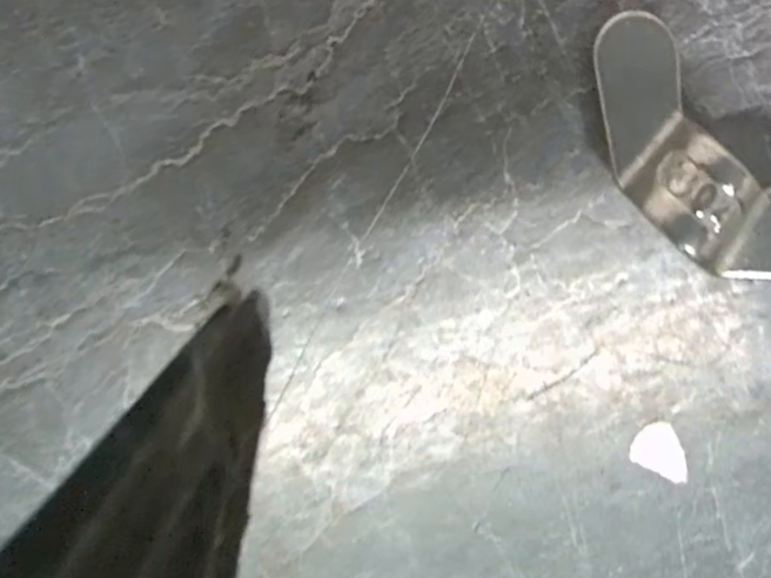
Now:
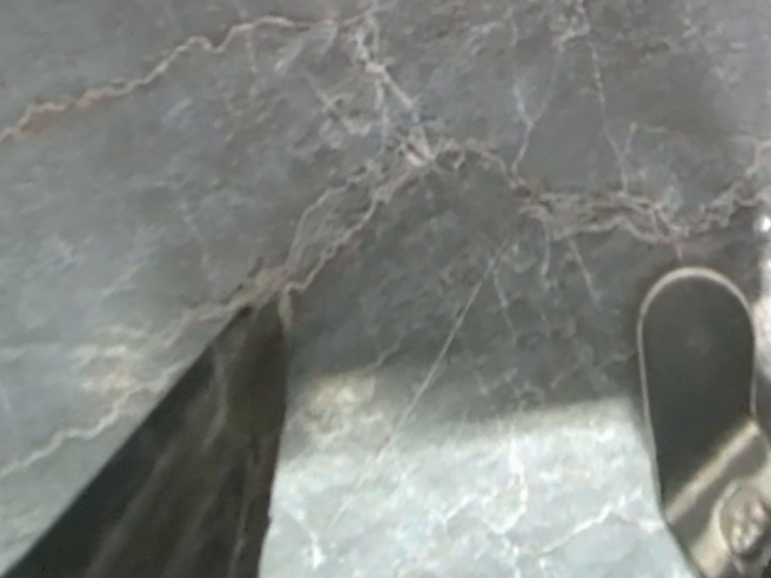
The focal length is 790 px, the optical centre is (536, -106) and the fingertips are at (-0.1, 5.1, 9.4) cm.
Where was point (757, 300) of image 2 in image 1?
[679, 37]
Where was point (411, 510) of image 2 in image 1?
[430, 217]
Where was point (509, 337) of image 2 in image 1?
[498, 76]
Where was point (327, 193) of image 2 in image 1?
out of view
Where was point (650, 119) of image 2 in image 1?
out of view
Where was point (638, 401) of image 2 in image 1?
[598, 120]
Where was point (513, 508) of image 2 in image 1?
[507, 213]
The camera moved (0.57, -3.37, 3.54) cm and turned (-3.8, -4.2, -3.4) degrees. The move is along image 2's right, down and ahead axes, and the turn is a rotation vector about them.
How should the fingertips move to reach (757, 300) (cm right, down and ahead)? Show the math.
Match in image 1: (679, 37)
Lens distortion: small
Without the rotation = (679, 37) rotated by (3.8, 4.2, 3.4) degrees = (731, -5)
Parallax in y = -5 - 300 = -305 px
Pixels from centre = -5 - (-106) = 101 px
Depth = (focal length × move down - pixels from centre × move ahead) / parallax = (790 × (-3.37) - 101 × 3.54) / (-305) = (-2662.3 - 357.54) / (-305) = -3019.84 / (-305) = 9.9 cm
Right of the camera ≈ 2.8 cm
Down from the camera ≈ 4.8 cm
Offset = (right, down, depth) - fingertips = (2.8, 4.8, 9.9) - (-0.1, 5.1, 9.4) = (2.9, -0.3, 0.5) cm
If I closed now, would that point be between the fingertips? maybe
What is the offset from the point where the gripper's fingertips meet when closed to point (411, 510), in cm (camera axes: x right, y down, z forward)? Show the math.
Match in image 1: (430, 217)
Lens distortion: small
Without the rotation = (430, 217) rotated by (3.8, 4.2, 3.4) degrees = (474, 150)
Parallax in y = 150 - 510 = -360 px
Pixels from centre = 150 - (-106) = 256 px
Depth = (focal length × move down - pixels from centre × move ahead) / parallax = (790 × (-3.37) - 256 × 3.54) / (-360) = (-2662.3 - 906.24) / (-360) = -3568.54 / (-360) = 9.9 cm
Right of the camera ≈ -1.6 cm
Down from the camera ≈ 7.3 cm
Offset = (right, down, depth) - fingertips = (-1.6, 7.3, 9.9) - (-0.1, 5.1, 9.4) = (-1.5, 2.2, 0.5) cm
If I closed now, would that point be between the fingertips? no
